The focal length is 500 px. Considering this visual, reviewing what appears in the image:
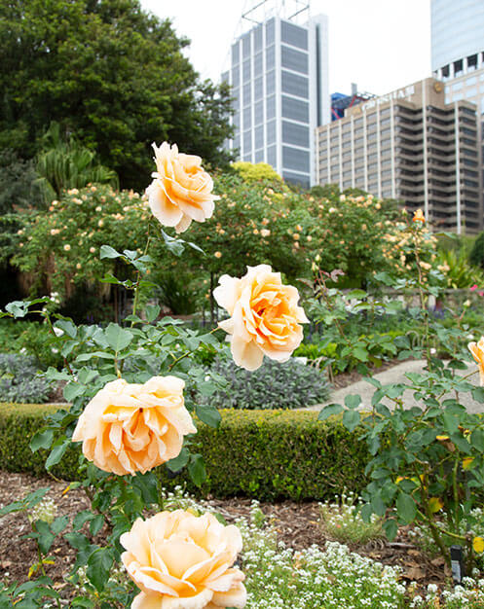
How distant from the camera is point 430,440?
5.46 ft

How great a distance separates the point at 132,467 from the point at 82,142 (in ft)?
40.8

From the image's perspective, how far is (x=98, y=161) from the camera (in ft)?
35.5

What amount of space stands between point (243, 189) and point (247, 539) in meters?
5.49

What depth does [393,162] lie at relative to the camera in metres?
79.8

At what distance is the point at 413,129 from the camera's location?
77.9 m

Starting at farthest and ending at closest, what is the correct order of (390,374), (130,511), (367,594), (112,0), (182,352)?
1. (112,0)
2. (390,374)
3. (367,594)
4. (182,352)
5. (130,511)

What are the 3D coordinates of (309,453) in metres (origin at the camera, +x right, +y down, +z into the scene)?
(0.36, 0.80, 2.70)

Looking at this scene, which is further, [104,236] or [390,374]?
[104,236]

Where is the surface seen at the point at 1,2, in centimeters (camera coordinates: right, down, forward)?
(-572, -719, 1198)

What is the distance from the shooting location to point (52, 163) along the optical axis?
1002cm

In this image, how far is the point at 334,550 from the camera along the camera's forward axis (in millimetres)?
1979

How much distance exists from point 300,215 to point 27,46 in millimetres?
8993

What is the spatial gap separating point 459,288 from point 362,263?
2312 mm

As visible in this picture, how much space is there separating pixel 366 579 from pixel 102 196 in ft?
23.9

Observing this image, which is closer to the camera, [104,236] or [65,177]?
[104,236]

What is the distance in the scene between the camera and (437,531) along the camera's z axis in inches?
73.9

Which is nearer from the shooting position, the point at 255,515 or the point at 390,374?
the point at 255,515

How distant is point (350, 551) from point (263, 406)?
2.05 metres

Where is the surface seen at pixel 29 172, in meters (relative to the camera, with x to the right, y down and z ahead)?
(-4.47, -2.78, 10.62)

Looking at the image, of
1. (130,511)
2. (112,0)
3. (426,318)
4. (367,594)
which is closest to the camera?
(130,511)

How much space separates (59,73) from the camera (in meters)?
11.7

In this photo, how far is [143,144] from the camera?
1238 cm
